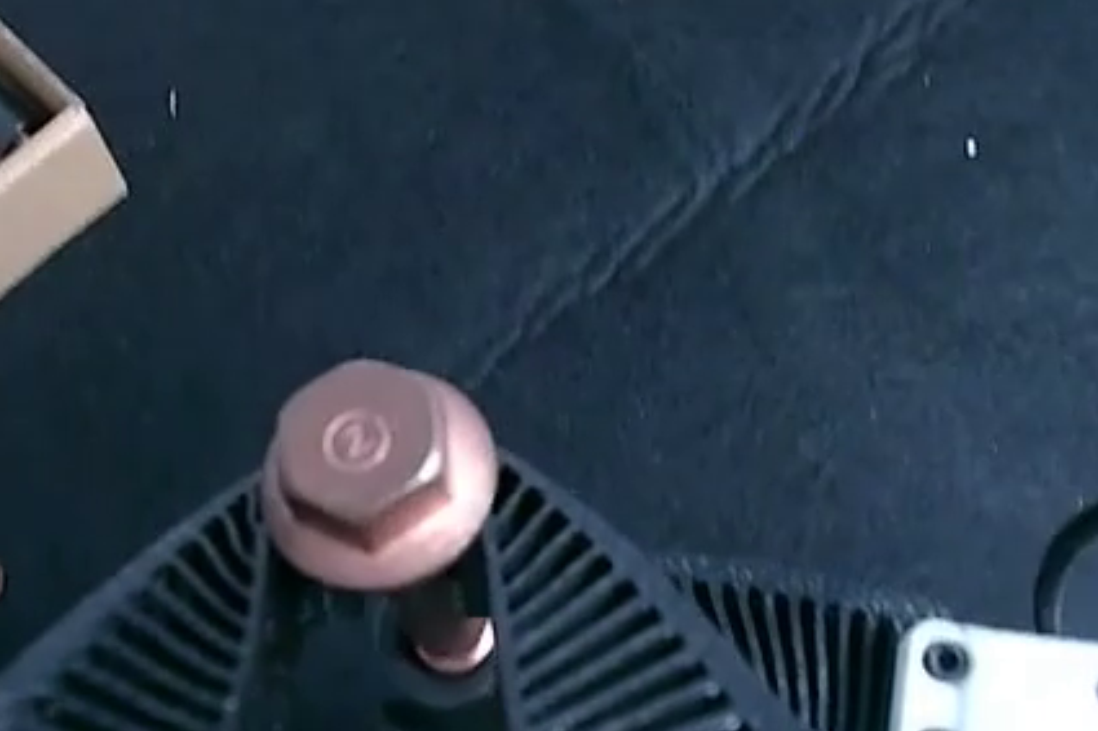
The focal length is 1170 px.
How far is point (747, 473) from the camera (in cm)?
28.9
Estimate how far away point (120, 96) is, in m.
0.32
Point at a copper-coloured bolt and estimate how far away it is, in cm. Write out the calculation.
Pixel: (381, 463)
Opposite edges: (266, 512), (485, 518)
Span in pixels = √((485 - 266)² + (518 - 512)²) = 219 px
Actual span ≈ 2.1 cm
Distance = focal length · actual span / span in pixels = 1170 · 2.1 / 219 = 11.2 cm
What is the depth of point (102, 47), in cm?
32.6
